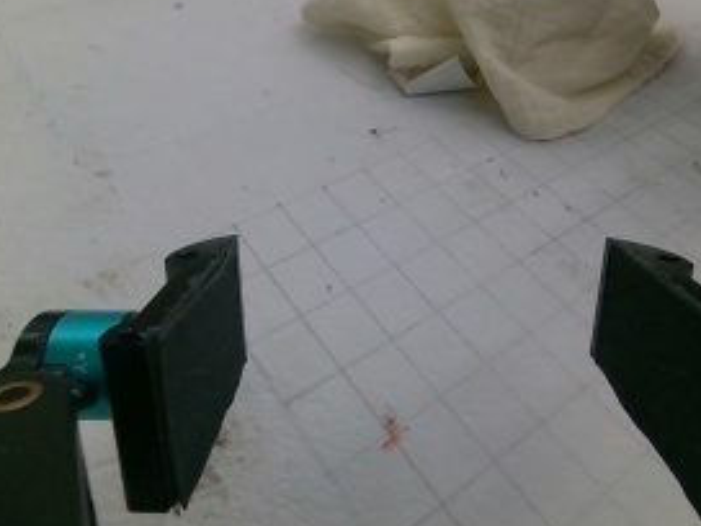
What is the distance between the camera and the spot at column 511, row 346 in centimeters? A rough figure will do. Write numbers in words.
eighteen centimetres
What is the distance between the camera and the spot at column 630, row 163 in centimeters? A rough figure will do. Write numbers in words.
twenty-five centimetres
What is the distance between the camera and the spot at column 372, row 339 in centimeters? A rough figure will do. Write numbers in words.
eighteen centimetres
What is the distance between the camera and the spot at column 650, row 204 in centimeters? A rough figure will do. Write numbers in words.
twenty-three centimetres
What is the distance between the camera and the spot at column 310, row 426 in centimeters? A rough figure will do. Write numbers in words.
sixteen centimetres
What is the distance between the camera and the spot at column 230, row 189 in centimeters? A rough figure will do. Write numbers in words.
twenty-two centimetres
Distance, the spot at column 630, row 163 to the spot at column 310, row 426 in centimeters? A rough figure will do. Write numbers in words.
nineteen centimetres
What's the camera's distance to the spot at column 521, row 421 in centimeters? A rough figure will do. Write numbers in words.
sixteen centimetres
